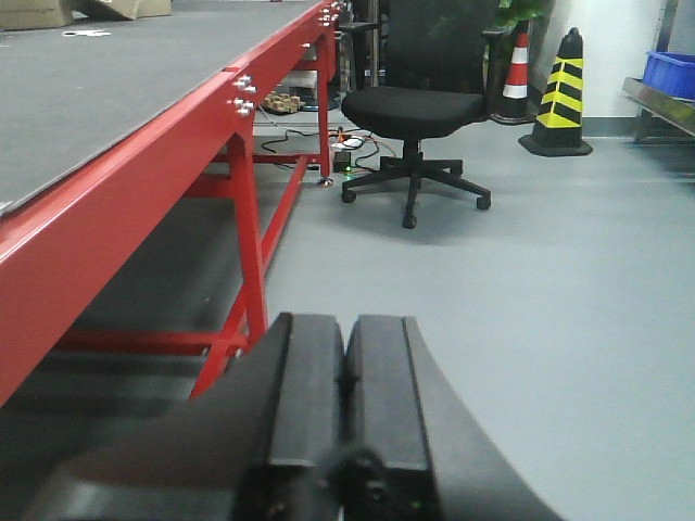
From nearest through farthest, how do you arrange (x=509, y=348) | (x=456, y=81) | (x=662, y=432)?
1. (x=662, y=432)
2. (x=509, y=348)
3. (x=456, y=81)

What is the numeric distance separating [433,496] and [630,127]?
3340mm

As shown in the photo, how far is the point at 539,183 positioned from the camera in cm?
244.2

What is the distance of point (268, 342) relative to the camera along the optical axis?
11.2 centimetres

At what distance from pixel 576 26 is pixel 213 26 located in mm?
2087

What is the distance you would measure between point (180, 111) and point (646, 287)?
1.554 meters

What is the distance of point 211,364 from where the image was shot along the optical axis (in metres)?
1.205

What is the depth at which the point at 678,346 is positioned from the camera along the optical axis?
1425mm

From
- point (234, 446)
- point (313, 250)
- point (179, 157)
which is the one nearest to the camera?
point (234, 446)

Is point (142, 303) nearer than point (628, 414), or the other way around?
point (628, 414)

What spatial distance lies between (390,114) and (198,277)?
0.892 meters

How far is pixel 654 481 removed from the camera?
1067 mm

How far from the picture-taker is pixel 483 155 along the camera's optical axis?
9.248ft

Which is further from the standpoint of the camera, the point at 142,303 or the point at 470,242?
the point at 470,242

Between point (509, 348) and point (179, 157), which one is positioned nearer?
point (179, 157)

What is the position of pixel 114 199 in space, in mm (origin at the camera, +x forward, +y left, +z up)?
(520, 213, 36)

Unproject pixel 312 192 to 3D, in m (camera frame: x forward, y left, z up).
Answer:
(2.444, 0.108, 0.199)

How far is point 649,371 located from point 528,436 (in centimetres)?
41.2

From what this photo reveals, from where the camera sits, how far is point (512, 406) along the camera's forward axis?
1.254 metres

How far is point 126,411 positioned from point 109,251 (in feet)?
2.981

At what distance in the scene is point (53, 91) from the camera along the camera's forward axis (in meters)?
0.639

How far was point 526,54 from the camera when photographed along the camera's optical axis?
10.165 ft

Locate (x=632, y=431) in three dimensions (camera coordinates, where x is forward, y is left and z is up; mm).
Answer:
(1180, -648, -428)
